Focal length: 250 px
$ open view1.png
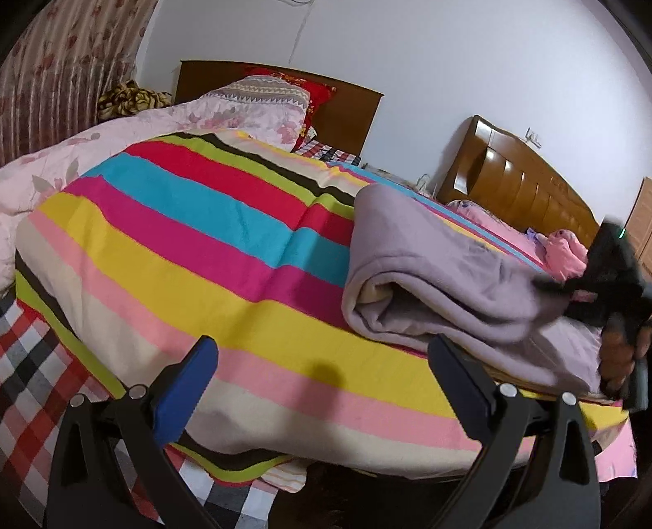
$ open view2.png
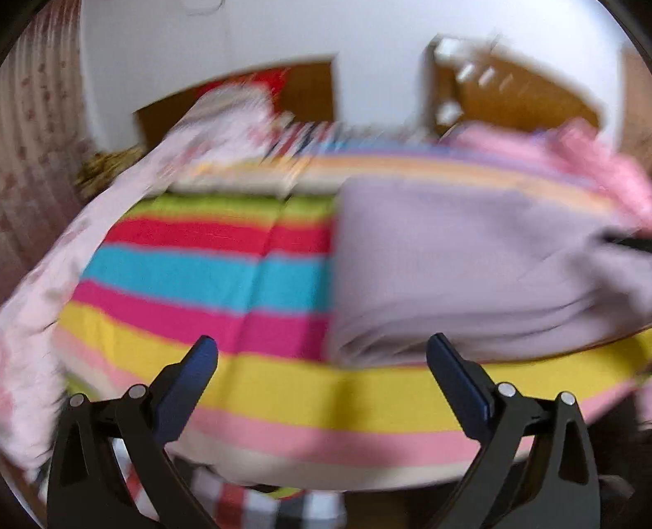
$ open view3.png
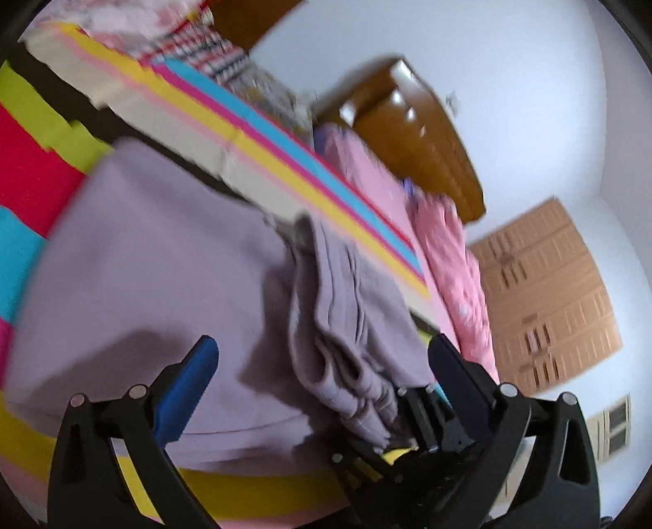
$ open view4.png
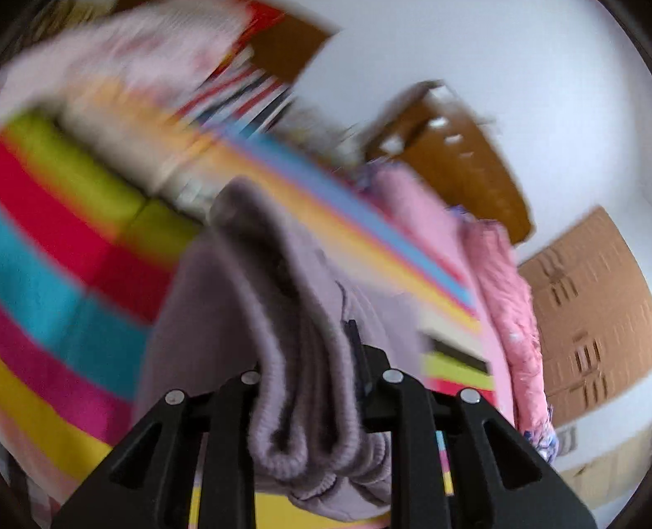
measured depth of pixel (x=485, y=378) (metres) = 0.488
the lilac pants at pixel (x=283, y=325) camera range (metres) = 0.100
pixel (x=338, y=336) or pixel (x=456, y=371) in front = pixel (x=338, y=336)
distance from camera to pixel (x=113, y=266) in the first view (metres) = 0.135
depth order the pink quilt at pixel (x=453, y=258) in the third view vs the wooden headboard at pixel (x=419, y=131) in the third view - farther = wooden headboard
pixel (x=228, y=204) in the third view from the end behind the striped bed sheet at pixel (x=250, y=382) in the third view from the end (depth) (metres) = 0.173
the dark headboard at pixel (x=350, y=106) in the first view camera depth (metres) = 1.371
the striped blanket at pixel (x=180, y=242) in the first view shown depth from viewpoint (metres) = 0.176
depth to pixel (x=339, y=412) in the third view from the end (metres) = 0.126
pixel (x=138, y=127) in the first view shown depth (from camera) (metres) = 0.710
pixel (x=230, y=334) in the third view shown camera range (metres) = 0.170
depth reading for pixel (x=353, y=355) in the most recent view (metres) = 0.088
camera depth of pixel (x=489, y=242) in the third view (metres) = 2.519
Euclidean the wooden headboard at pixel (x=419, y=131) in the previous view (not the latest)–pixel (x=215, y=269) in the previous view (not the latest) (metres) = 1.674
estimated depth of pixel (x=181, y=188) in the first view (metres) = 0.229
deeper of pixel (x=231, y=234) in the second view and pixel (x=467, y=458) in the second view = pixel (x=231, y=234) in the second view
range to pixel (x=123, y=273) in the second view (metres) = 0.235
